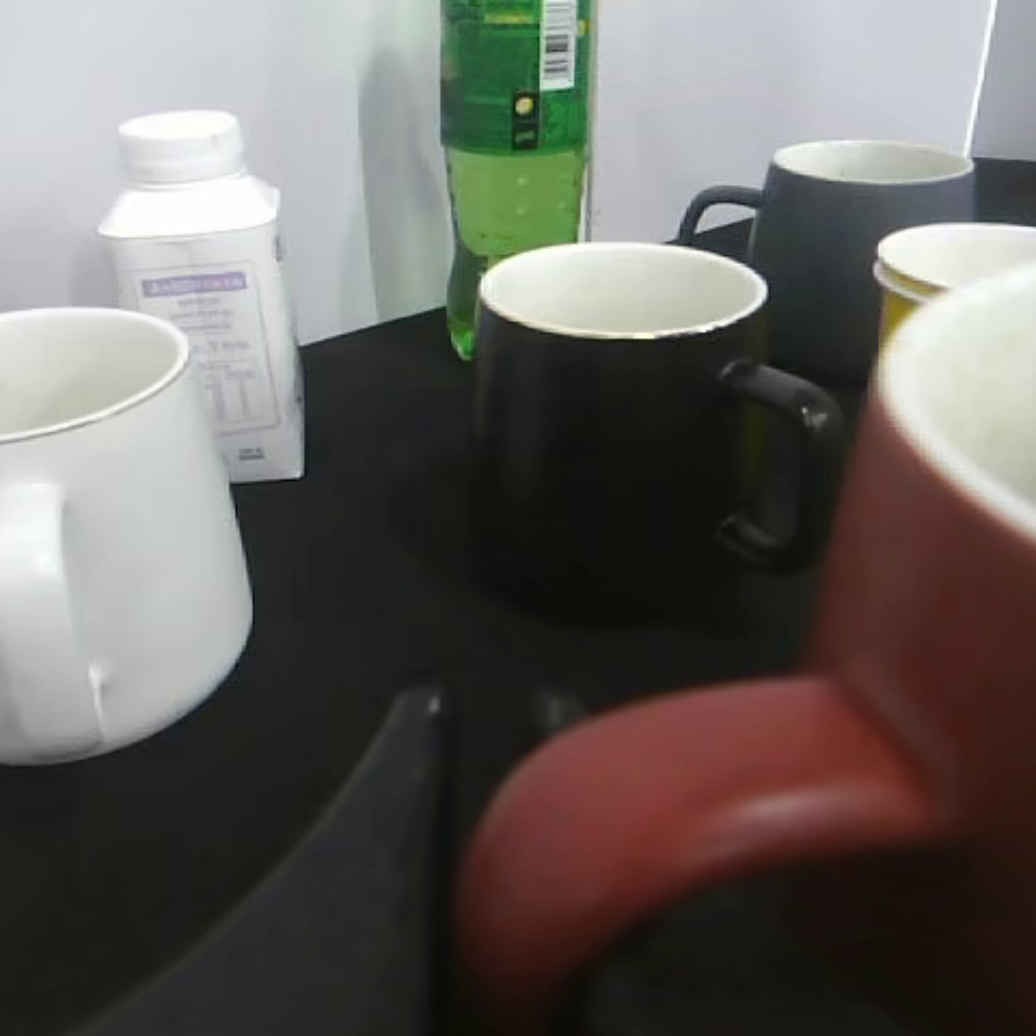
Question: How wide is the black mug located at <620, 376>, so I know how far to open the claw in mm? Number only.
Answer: 98

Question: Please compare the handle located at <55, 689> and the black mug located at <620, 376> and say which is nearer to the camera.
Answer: handle

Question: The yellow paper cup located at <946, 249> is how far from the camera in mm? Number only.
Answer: 350

